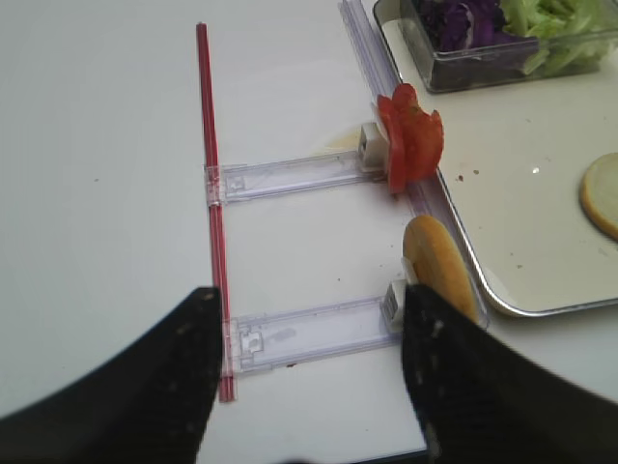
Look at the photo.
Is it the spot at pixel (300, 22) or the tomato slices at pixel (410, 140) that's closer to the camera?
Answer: The tomato slices at pixel (410, 140).
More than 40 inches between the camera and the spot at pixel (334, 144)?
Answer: Nope.
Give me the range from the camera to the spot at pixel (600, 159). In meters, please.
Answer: ~0.394 meters.
